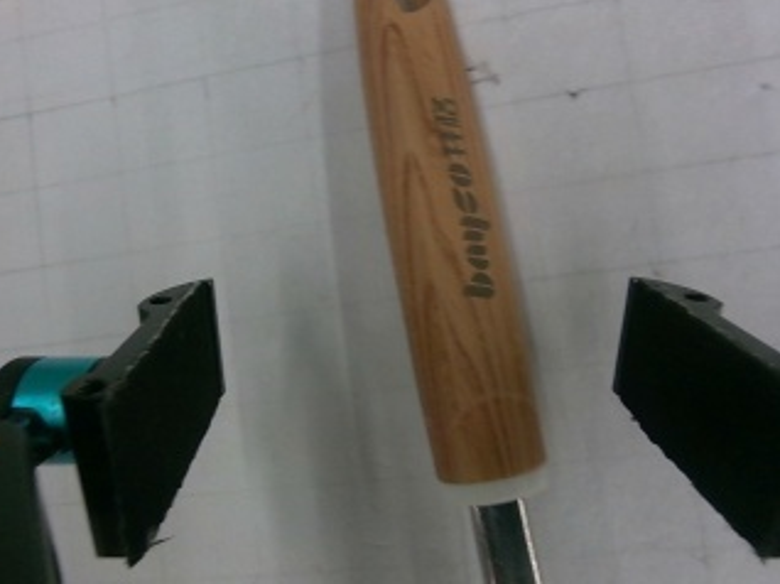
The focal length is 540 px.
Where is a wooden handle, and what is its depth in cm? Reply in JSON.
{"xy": [455, 271], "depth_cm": 9.5}
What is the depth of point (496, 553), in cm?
10.7
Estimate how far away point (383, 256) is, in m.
0.119
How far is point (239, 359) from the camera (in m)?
0.123
